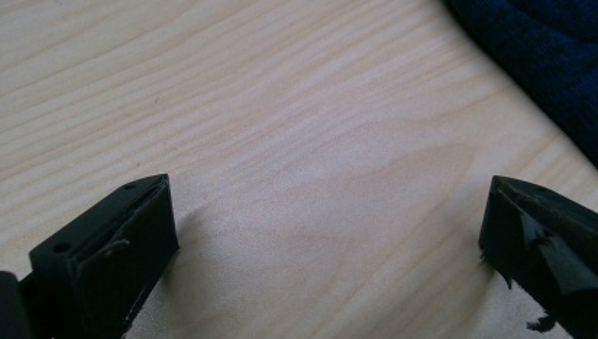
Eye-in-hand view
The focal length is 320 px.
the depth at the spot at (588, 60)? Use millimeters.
Somewhere near 108 mm.
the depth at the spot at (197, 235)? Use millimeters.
Somewhere near 99 mm.
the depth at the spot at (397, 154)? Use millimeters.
Somewhere near 111 mm.
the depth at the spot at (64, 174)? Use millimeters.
Somewhere near 109 mm.
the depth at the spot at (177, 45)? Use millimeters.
Somewhere near 136 mm.
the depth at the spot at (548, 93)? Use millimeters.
Somewhere near 115 mm.
